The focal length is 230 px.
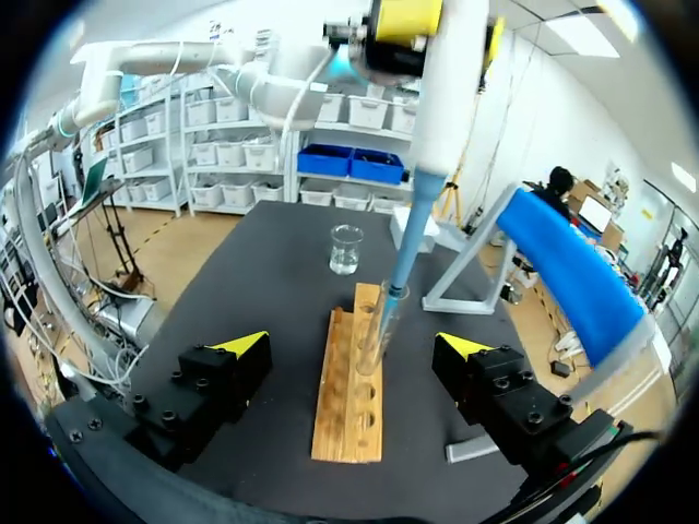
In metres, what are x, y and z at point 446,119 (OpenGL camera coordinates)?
(0.038, 0.056, -0.078)

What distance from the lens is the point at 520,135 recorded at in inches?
72.32

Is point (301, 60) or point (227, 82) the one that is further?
point (227, 82)

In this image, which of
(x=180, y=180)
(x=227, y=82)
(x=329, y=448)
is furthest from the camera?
(x=180, y=180)

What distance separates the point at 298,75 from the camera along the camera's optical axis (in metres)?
0.24

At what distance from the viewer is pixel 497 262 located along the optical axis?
2.09 meters

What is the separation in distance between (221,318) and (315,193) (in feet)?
5.64

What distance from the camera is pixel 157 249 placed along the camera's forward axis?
60.34 inches

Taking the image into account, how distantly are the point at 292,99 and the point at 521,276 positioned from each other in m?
2.15

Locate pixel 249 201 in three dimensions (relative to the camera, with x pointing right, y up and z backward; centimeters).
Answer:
(-102.6, 52.6, -205.9)

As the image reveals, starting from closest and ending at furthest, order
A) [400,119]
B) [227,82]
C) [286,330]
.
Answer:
[286,330] → [227,82] → [400,119]

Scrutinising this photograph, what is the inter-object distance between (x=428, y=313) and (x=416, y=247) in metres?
0.33

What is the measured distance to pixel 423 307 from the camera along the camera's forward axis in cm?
42.5

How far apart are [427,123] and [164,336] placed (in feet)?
1.47

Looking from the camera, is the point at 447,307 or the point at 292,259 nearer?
the point at 447,307

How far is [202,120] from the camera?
1494 millimetres

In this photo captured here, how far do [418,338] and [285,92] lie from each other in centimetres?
43.7

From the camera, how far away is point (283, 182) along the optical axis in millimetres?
2079

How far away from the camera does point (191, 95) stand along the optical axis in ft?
5.28

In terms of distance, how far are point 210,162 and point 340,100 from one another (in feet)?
4.49

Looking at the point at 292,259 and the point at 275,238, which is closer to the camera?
the point at 292,259

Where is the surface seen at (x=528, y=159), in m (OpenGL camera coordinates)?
(2.060, 1.125, -1.979)

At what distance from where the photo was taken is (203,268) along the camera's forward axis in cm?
42.8
